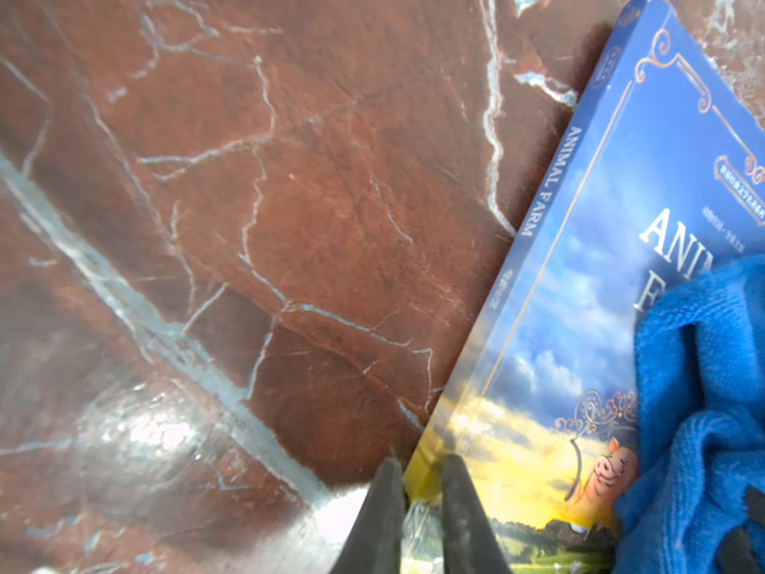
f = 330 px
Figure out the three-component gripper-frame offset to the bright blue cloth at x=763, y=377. Head 5.1 inches to the right, 0.2 inches up and 1.3 inches forward.
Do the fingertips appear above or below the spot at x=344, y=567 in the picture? The fingertips appear above the spot at x=344, y=567 in the picture.
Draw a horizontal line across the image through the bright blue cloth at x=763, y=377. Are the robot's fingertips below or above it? The robot's fingertips appear below the bright blue cloth at x=763, y=377 in the image.
